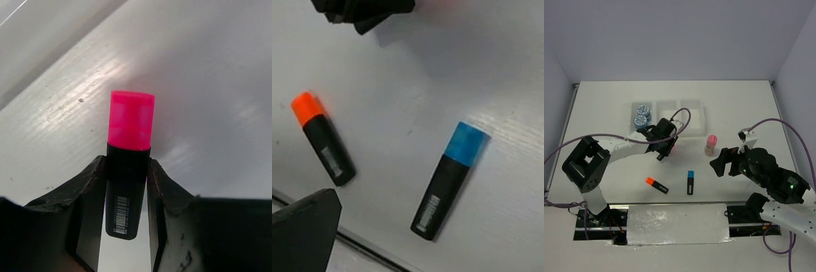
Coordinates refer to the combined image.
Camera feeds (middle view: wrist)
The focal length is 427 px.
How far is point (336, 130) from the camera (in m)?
0.428
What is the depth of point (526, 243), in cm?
34.2
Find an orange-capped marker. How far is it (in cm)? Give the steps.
Pixel: (323, 137)
Endpoints: (313, 144), (336, 131)
Size in pixels = sqrt((336 - 313)**2 + (144 - 131)**2) = 26 px
True size ~ 2.6 cm
Depth = focal length * true size / size in pixels = 427 * 2.6 / 26 = 42.7 cm
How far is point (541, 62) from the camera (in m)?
0.361
